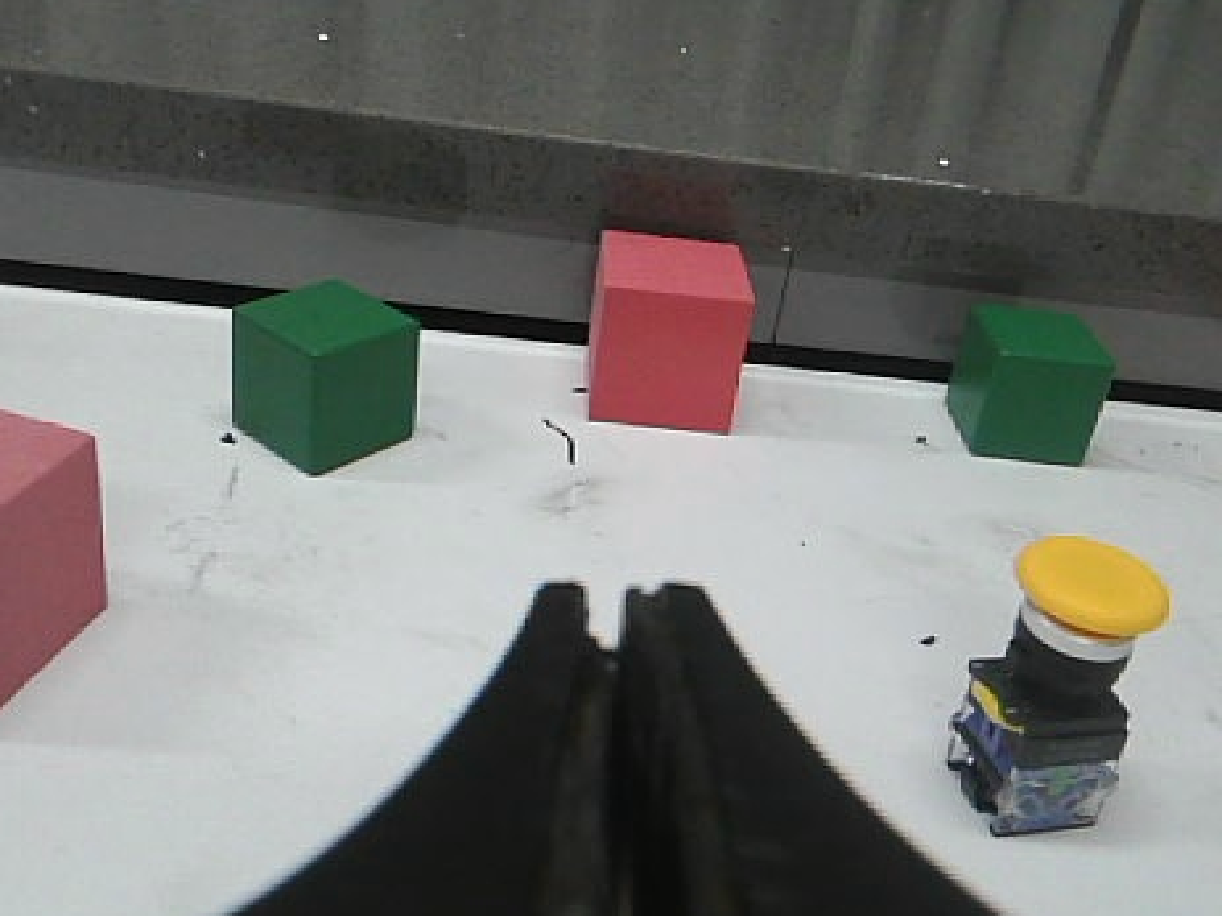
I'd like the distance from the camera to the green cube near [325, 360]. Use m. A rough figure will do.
0.44 m.
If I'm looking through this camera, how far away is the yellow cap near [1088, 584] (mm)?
329 mm.
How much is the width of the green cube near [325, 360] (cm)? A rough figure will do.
6 cm.
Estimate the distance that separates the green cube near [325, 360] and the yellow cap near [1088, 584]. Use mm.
255 mm.
